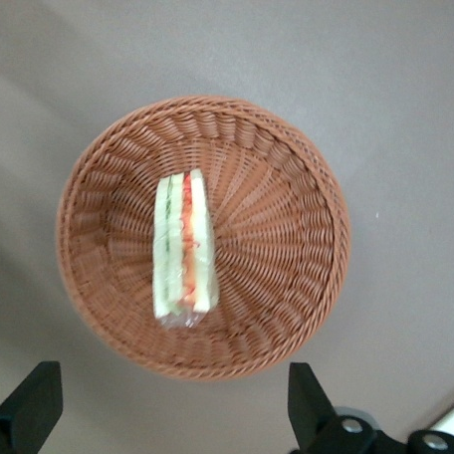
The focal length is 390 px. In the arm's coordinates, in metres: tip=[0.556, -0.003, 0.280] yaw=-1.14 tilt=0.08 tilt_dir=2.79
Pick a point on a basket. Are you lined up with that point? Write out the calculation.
Basket: at (276, 199)
Going straight down, the gripper lands at: (202, 259)
Error right in the picture ≈ 0.073 m
Error up in the picture ≈ 0.042 m
Picture right, in the arm's axes = (cos(yaw), sin(yaw)) = (cos(-1.14), sin(-1.14)) = (0.418, -0.909)
Picture up, in the arm's axes = (-sin(yaw), cos(yaw)) = (0.909, 0.418)
Move = error right · picture right + error up · picture up = 0.073 · (0.418, -0.909) + 0.042 · (0.909, 0.418) = (0.069, -0.049) m
Goal = tip + move = (0.556, -0.003) + (0.069, -0.049) = (0.625, -0.052) m
Distance to move = √(0.069² + (-0.049)²) = 0.085 m
Lined up (within 0.02 m)? 0.085 ≥ 0.02, so no
